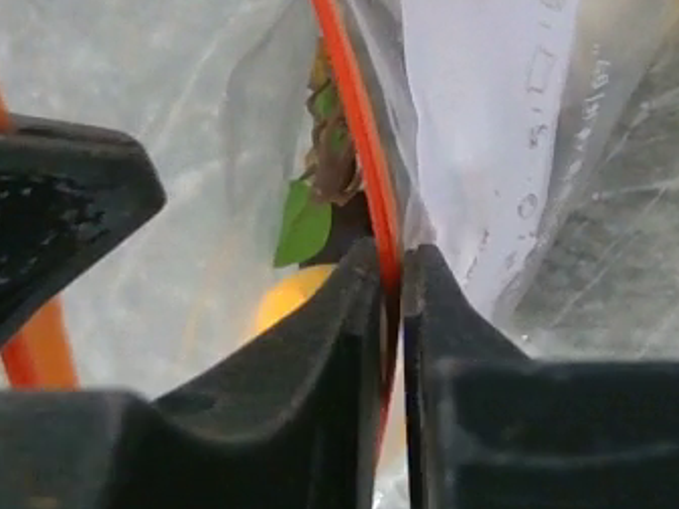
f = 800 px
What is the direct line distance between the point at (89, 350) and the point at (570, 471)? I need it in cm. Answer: 45.8cm
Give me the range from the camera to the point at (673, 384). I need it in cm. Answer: 3.4cm
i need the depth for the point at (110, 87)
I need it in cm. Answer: 43.7cm
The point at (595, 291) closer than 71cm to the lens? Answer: Yes
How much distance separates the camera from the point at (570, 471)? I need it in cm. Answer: 3.2cm
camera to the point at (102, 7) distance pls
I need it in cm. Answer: 43.3cm
